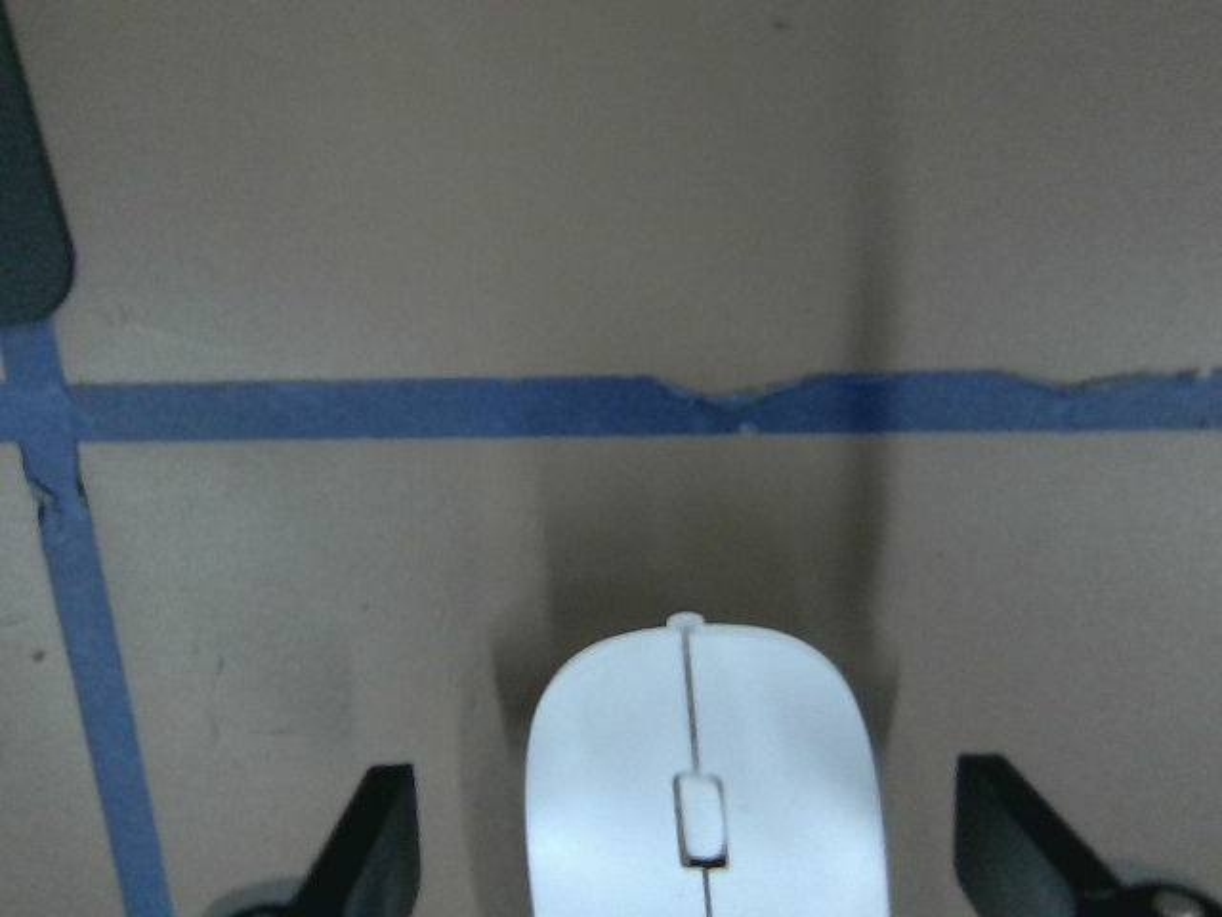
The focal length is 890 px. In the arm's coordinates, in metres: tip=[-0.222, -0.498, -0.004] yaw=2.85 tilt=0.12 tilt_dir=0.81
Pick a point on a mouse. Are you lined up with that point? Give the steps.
Mouse: pixel (701, 778)
Spot straight below the gripper: (680, 778)
Error right in the picture ≈ 0.004 m
Error up in the picture ≈ 0.013 m
Picture right, in the arm's axes = (cos(yaw), sin(yaw)) = (cos(2.85), sin(2.85)) = (-0.958, 0.287)
Picture up, in the arm's axes = (-sin(yaw), cos(yaw)) = (-0.287, -0.958)
Move = error right × picture right + error up × picture up = 0.004 × (-0.958, 0.287) + 0.013 × (-0.287, -0.958) = (-0.008, -0.011) m
New position = tip + move = (-0.222, -0.498) + (-0.008, -0.011) = (-0.230, -0.509) m
Distance to move = √((-0.008)² + (-0.011)²) = 0.014 m
Lined up (within 0.02 m)? 0.014 < 0.02, so yes
